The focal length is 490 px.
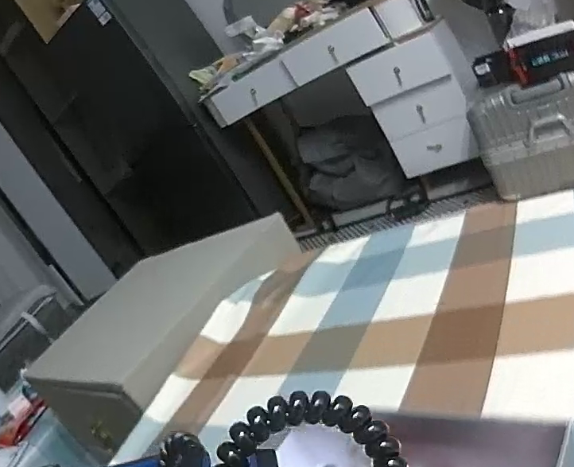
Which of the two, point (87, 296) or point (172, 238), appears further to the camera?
point (87, 296)

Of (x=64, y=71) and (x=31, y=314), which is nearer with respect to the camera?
(x=31, y=314)

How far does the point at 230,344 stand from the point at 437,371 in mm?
278

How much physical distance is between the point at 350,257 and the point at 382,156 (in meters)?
1.445

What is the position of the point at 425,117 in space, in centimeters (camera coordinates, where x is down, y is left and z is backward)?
(-41.7, -48.3, -164.1)

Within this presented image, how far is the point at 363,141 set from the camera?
1.998 m

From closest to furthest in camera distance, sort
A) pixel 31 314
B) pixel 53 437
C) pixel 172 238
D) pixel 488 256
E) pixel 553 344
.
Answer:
pixel 553 344, pixel 488 256, pixel 53 437, pixel 31 314, pixel 172 238

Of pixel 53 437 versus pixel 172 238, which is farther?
pixel 172 238

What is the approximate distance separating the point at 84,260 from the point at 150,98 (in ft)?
4.750

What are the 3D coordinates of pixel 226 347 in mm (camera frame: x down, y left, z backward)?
(128, 67, -539)

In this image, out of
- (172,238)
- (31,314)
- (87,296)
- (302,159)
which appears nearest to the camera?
(31,314)

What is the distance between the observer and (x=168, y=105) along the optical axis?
2021mm

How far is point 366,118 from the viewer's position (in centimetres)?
204.6

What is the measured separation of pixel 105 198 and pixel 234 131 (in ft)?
3.116

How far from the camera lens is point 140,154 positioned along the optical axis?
2293mm

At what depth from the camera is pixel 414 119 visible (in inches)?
65.43

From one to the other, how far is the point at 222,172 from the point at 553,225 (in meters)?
1.795

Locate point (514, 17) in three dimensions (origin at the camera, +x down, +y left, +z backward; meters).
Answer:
(-0.761, -0.773, -1.427)

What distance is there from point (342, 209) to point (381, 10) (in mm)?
850

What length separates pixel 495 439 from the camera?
19.6 cm

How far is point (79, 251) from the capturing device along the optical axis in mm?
3006

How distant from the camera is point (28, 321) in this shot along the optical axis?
1628 millimetres

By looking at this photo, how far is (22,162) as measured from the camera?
2.749 meters
